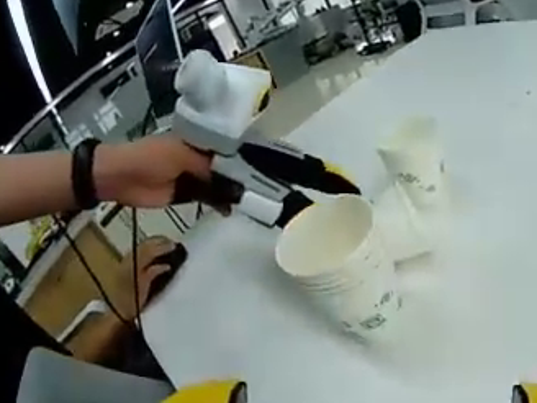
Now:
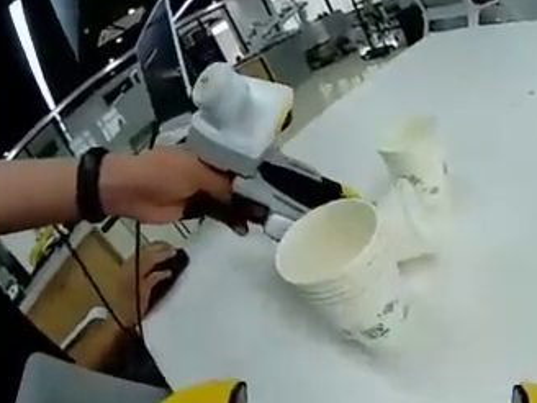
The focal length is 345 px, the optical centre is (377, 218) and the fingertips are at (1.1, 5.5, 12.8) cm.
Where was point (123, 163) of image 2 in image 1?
[116, 151]
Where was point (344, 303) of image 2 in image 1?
[342, 295]
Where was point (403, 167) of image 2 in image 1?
[400, 166]
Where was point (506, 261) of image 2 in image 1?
[502, 259]
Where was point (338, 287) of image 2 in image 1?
[335, 280]
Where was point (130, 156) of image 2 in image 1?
[123, 145]
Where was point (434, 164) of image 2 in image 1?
[431, 163]
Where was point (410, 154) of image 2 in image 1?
[407, 153]
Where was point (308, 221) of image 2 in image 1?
[308, 216]
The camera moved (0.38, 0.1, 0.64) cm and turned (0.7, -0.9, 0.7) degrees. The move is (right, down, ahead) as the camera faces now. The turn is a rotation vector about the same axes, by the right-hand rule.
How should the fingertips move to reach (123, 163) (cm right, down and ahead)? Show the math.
In image 1: (116, 151)
Lens distortion: too large to triangulate
Depth ~ 22.6 cm
Right of the camera ~ -21.0 cm
Down from the camera ~ -4.6 cm
From the fingertips = (right, down, depth) - fingertips = (-21.0, -4.6, 22.6) - (1.1, 5.5, 12.8) = (-22.1, -10.1, 9.8) cm
If I closed now, would that point be between the fingertips? no
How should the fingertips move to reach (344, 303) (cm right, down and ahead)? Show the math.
In image 1: (342, 295)
Lens distortion: small
Without the rotation = (342, 295) rotated by (-0.7, 0.9, -0.7) degrees = (348, 300)
Parallax in x = 348 - 344 = 4 px, too small to triangulate
Depth ~ 21.6 cm
Right of the camera ~ -2.1 cm
Down from the camera ~ 5.5 cm
From the fingertips = (right, down, depth) - fingertips = (-2.1, 5.5, 21.6) - (1.1, 5.5, 12.8) = (-3.2, 0.0, 8.8) cm
If I closed now, would that point be between the fingertips? no
